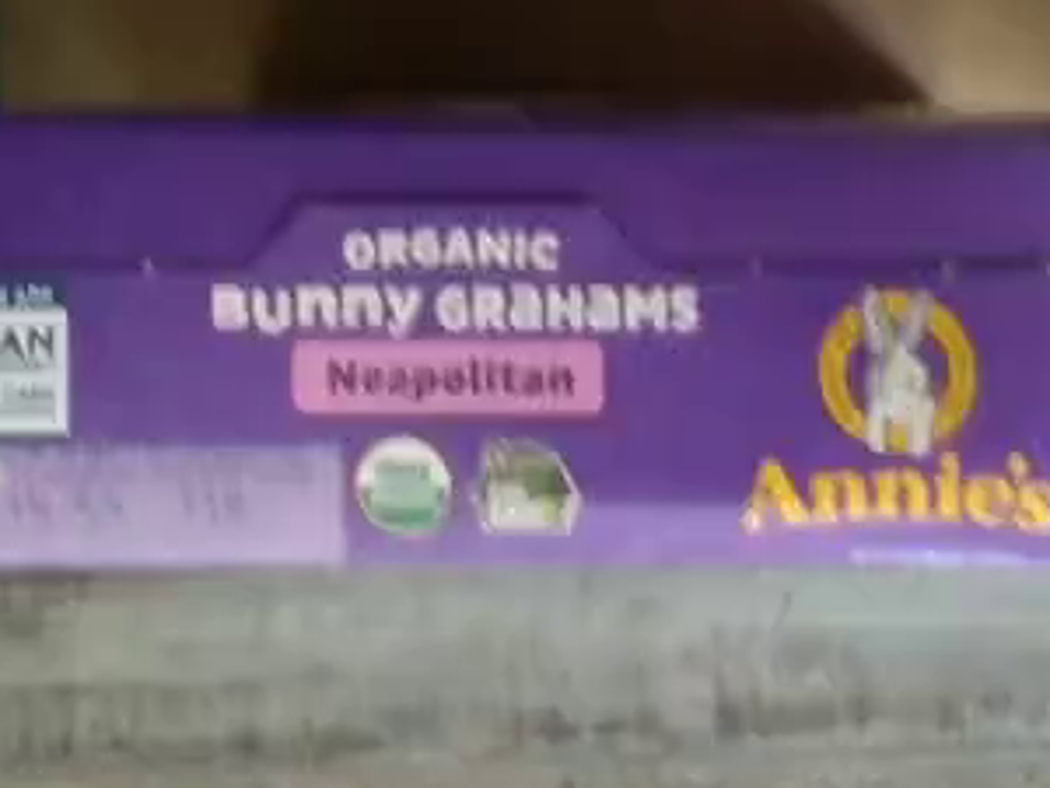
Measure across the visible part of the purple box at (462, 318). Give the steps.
Physical span ≈ 4.4 cm
Endpoints: (461, 560), (464, 126)
Span in pixels = √((464 - 461)² + (560 - 126)²) = 434 px
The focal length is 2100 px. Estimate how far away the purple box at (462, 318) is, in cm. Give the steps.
Distance from the camera = focal length × physical span / span in pixels = 2100 × 4.4 / 434 = 21.3 cm
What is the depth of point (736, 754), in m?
0.478
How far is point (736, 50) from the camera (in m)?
0.417
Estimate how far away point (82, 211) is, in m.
0.215
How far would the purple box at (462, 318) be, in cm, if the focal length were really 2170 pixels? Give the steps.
Distance from the camera = focal length × physical span / span in pixels = 2170 × 4.4 / 434 = 22.0 cm
